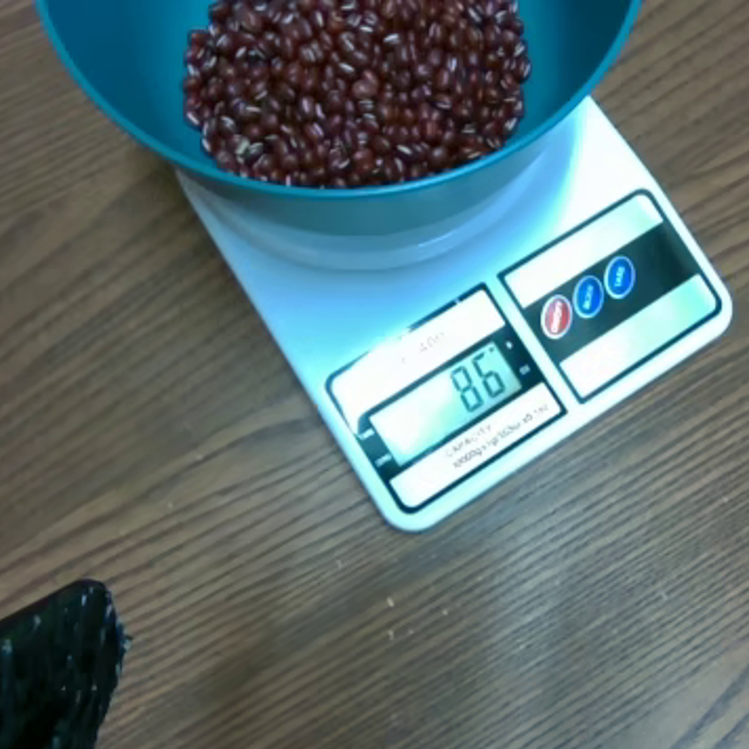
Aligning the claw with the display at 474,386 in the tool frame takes 1 centimetre to the right and 4 centimetres down.
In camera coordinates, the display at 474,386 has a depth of 24 centimetres.
